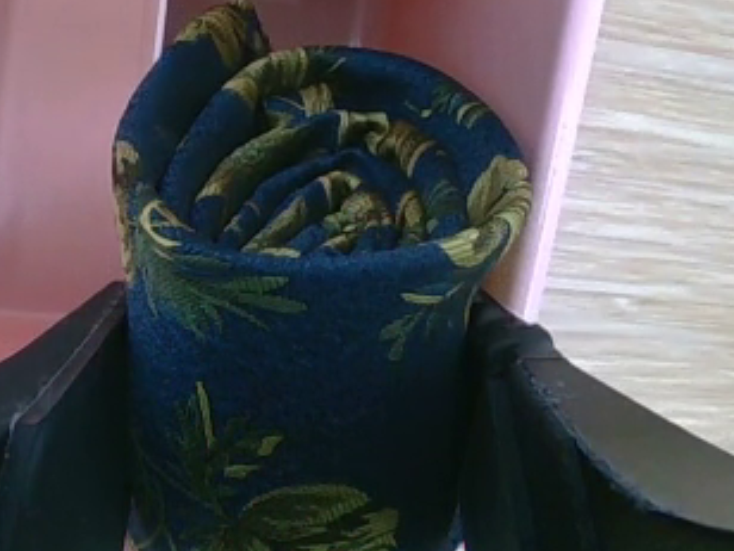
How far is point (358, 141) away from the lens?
0.135 meters

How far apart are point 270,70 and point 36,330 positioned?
114 millimetres

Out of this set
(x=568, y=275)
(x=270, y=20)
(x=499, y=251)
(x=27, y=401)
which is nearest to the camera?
(x=27, y=401)

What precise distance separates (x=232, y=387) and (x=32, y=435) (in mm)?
28

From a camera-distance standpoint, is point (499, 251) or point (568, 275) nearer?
point (499, 251)

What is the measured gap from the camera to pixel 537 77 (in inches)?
5.80

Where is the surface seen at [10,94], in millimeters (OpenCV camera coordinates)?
(-79, -40, 199)

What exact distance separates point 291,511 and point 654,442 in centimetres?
4.6

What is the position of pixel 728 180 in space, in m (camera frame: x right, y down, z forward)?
(0.097, -0.026, 0.254)

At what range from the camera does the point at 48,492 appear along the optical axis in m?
0.092

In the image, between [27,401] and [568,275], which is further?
[568,275]

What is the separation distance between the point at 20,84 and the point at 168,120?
0.293 feet

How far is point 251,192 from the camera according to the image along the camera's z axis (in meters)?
0.127

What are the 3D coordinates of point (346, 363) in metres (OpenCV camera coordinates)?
(-0.002, 0.010, 0.108)

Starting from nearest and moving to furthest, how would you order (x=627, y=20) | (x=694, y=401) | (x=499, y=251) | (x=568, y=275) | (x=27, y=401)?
(x=27, y=401) < (x=499, y=251) < (x=627, y=20) < (x=568, y=275) < (x=694, y=401)

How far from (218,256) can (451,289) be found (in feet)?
0.090

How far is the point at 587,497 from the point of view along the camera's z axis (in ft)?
0.280

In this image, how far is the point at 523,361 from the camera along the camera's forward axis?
11.5cm

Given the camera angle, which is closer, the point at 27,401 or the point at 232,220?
the point at 27,401

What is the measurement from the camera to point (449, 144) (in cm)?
13.2

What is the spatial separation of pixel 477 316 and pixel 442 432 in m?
0.021

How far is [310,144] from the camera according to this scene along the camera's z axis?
132mm

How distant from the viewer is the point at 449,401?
122 mm
